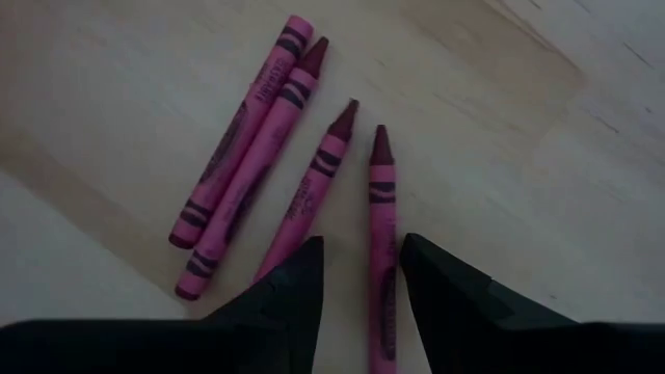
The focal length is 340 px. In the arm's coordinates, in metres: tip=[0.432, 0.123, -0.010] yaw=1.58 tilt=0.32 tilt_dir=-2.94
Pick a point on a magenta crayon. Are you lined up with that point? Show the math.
Magenta crayon: pixel (209, 191)
Where the gripper would land: (369, 245)
Offset right in the picture ~ -0.049 m
Offset up in the picture ~ 0.017 m
Picture right, in the arm's axes = (cos(yaw), sin(yaw)) = (cos(1.58), sin(1.58)) = (-0.009, 1.000)
Picture up, in the arm's axes = (-sin(yaw), cos(yaw)) = (-1.000, -0.009)
Move = offset right * picture right + offset up * picture up = -0.049 * (-0.009, 1.000) + 0.017 * (-1.000, -0.009) = (-0.017, -0.049) m
Target = tip + move = (0.432, 0.123) + (-0.017, -0.049) = (0.415, 0.074) m
Distance to move = sqrt((-0.017)**2 + (-0.049)**2) = 0.052 m
Lined up (within 0.02 m)? 0.052 >= 0.02, so no
